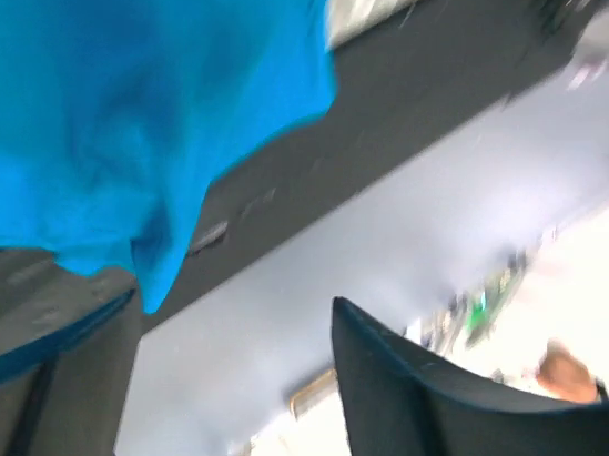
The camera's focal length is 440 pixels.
The cloth seen at (74, 113) is positioned to the gripper's left.
Depth-wise, along the approach, the cloth seen at (74, 113) lies in front of the fingers by 71 mm.
